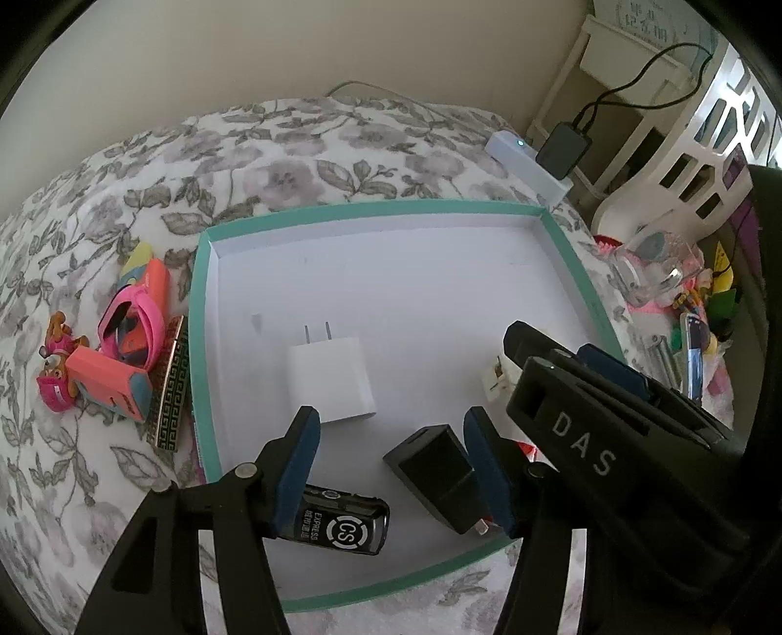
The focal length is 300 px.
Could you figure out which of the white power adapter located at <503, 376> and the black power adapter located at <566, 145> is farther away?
black power adapter
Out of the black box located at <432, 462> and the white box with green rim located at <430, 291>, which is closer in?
black box
